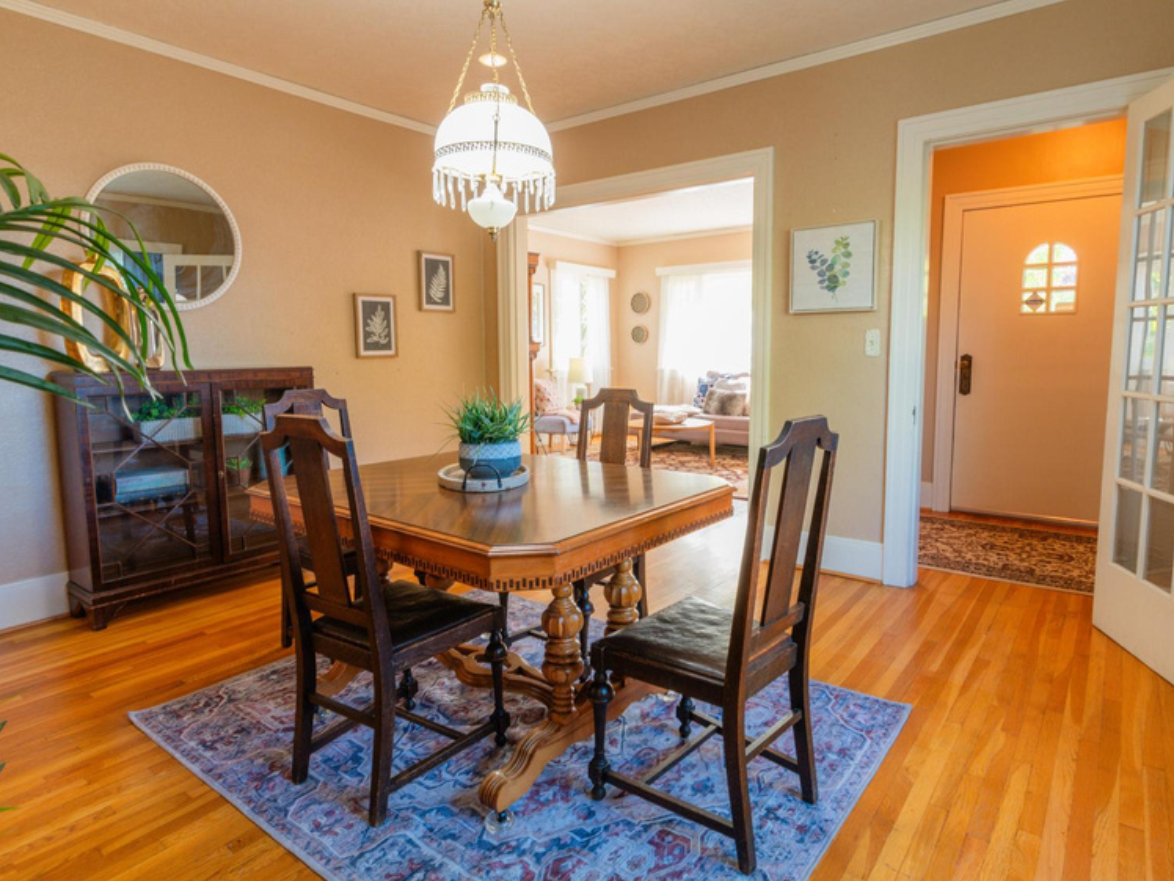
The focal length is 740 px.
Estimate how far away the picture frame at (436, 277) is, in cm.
443.4
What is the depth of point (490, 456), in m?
2.170
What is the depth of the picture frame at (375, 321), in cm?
410.9
